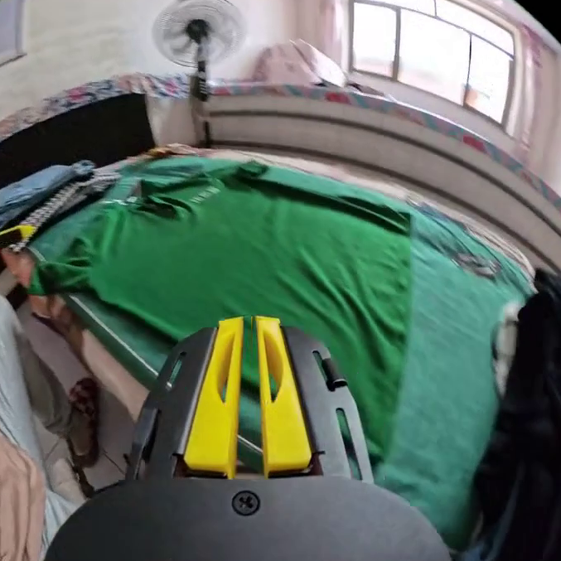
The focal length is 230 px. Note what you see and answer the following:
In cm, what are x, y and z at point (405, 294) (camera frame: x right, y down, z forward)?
(26.3, 2.0, 45.8)

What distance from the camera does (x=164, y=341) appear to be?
332 millimetres

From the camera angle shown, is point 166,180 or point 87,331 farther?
point 166,180

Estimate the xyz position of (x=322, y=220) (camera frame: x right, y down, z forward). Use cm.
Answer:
(11.3, -16.1, 62.2)

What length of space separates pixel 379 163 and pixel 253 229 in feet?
4.534

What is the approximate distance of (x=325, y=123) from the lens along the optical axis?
1.475 meters

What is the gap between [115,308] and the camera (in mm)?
370

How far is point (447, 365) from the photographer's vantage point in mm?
347

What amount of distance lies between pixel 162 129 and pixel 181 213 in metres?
1.436

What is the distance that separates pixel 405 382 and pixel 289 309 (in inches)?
8.95

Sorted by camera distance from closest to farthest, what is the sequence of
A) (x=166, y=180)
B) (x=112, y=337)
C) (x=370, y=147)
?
1. (x=112, y=337)
2. (x=166, y=180)
3. (x=370, y=147)

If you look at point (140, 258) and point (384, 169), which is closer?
point (140, 258)

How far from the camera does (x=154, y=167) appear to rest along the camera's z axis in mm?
993

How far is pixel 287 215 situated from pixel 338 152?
127.6 centimetres

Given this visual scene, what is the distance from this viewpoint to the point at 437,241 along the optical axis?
0.637m

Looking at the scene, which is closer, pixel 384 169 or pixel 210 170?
pixel 210 170

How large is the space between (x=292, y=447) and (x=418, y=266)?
1.940 feet

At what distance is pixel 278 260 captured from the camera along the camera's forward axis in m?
0.490

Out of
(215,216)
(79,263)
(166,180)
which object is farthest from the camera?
(166,180)

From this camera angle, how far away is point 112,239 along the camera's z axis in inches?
20.55

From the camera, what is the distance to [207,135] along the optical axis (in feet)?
5.214

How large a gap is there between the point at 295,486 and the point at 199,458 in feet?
0.095

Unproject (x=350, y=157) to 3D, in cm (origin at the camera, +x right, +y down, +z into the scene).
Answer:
(51.1, -88.6, 156.2)
